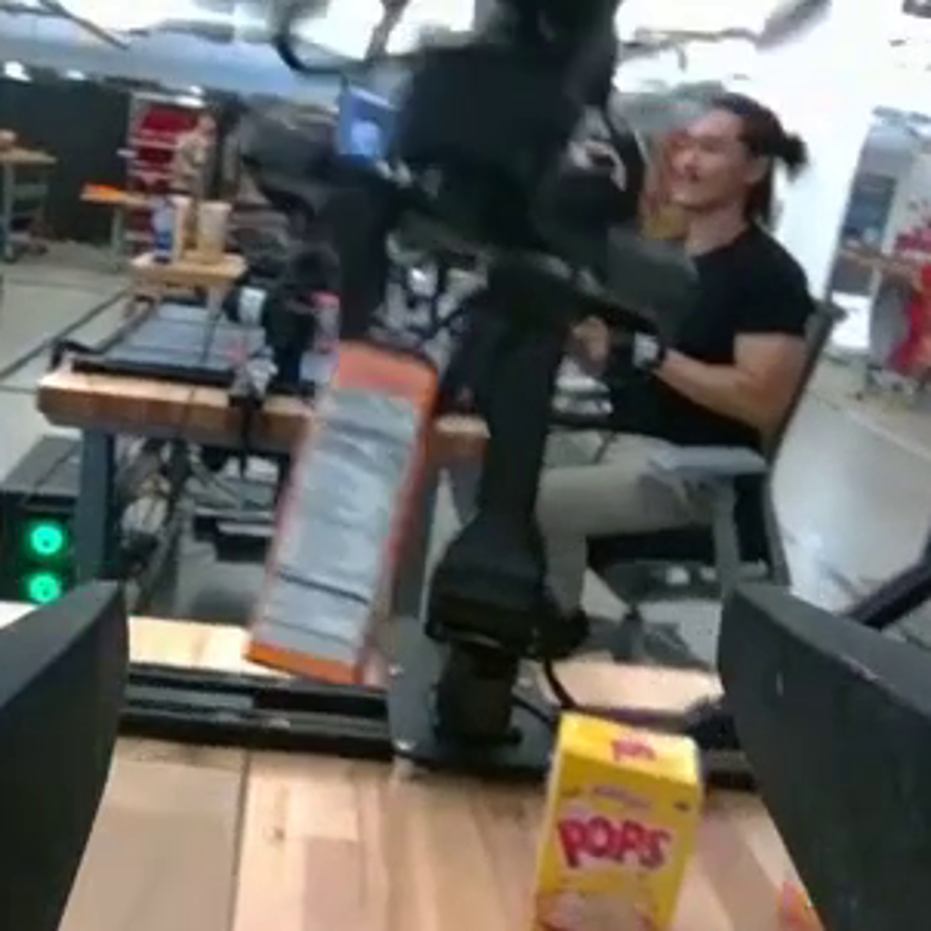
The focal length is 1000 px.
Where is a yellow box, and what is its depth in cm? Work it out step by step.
Position in the image: (624, 790)
Edges: (545, 828), (689, 859)
Apparent size = √((689 − 545)² + (859 − 828)²) = 147 px
Actual size ≈ 7.6 cm
Distance = focal length × actual size / apparent size = 1000 × 7.6 / 147 = 51.7 cm
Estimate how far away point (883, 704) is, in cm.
7.8
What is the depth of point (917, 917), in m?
0.07
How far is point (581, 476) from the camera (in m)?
2.20
